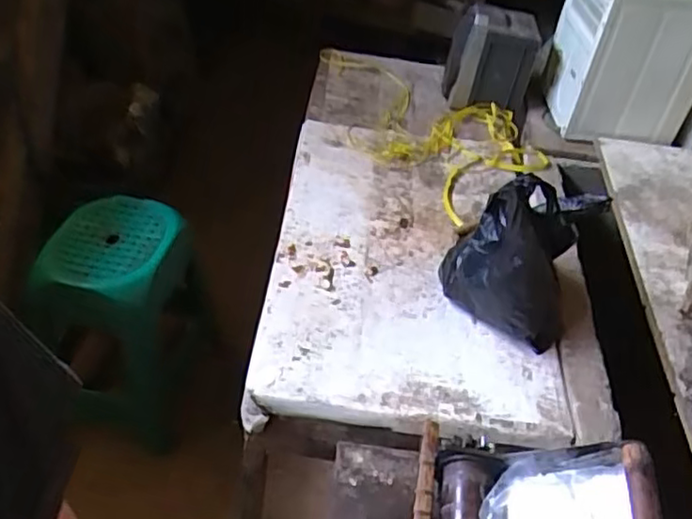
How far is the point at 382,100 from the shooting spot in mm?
1771

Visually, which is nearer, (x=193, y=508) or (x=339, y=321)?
(x=339, y=321)

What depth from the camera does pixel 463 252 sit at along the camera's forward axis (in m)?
1.20

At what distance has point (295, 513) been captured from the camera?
1497 millimetres

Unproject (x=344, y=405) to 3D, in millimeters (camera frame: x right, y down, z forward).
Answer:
(-2, 233, 1045)

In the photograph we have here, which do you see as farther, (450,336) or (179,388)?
(179,388)

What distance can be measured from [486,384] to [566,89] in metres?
0.97

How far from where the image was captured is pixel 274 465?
153.5 centimetres

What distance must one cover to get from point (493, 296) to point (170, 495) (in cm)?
86.5

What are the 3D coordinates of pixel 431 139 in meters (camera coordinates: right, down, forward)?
(0.211, -0.297, 1.622)

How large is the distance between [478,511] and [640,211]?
111.7 centimetres

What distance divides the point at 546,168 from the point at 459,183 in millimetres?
262

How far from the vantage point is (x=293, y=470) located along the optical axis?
4.981ft

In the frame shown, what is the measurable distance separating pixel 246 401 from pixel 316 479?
540mm

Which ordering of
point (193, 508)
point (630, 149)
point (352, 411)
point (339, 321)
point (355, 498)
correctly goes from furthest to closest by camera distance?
point (630, 149)
point (193, 508)
point (339, 321)
point (352, 411)
point (355, 498)

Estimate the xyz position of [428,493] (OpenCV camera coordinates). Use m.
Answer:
(0.086, 0.245, 0.686)

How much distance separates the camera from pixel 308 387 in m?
1.06

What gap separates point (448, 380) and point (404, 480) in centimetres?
22.1

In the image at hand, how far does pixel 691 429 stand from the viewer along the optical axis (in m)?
1.06

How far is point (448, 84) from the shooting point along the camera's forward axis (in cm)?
175.2

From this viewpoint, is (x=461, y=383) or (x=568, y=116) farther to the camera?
(x=568, y=116)

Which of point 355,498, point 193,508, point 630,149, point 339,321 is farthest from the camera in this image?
point 630,149

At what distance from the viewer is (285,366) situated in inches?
42.97
